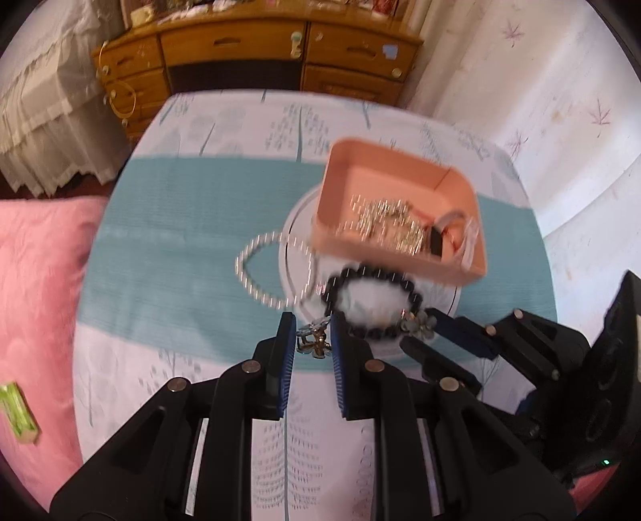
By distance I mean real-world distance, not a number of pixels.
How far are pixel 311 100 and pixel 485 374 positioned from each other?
46.2cm

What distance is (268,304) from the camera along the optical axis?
0.712 feet

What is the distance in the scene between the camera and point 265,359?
0.316ft

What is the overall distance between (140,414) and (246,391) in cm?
4.1

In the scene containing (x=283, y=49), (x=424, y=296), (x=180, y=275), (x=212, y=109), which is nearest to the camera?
(x=180, y=275)

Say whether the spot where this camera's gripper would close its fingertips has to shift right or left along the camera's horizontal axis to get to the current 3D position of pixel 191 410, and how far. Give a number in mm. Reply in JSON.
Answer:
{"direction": "left", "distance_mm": 45}

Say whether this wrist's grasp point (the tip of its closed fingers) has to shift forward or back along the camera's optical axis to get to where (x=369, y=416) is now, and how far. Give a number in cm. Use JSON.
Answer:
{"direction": "back", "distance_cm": 5.8}

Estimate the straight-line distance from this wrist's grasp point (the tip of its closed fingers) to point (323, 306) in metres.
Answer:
0.093

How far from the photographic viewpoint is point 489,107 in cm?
38.5

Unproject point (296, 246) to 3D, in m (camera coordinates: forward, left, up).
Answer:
(0.243, 0.018, 0.006)

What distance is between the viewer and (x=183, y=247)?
0.229 meters

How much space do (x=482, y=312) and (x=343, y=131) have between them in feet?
0.998

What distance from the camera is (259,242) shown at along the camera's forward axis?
239 mm

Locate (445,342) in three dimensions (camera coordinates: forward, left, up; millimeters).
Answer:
(219, -137, -94)

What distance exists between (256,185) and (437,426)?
271 mm

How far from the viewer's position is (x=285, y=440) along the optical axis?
6.62 inches

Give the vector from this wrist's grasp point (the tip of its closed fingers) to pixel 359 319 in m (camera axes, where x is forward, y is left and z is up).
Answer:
(0.091, -0.042, -0.027)

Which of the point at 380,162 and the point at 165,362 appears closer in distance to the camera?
the point at 165,362

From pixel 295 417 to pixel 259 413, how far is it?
13.5 centimetres

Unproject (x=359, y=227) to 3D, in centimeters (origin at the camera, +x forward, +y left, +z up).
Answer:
(25.4, -4.7, 2.7)

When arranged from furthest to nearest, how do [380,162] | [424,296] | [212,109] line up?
[212,109]
[380,162]
[424,296]

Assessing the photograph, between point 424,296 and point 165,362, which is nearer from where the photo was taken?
point 165,362

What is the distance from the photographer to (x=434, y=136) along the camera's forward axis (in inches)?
14.05

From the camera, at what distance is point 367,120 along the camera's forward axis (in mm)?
344

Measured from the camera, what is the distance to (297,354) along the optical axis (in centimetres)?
20.2

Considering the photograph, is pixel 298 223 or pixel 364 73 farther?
pixel 364 73

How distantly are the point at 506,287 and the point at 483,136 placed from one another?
42.0 cm
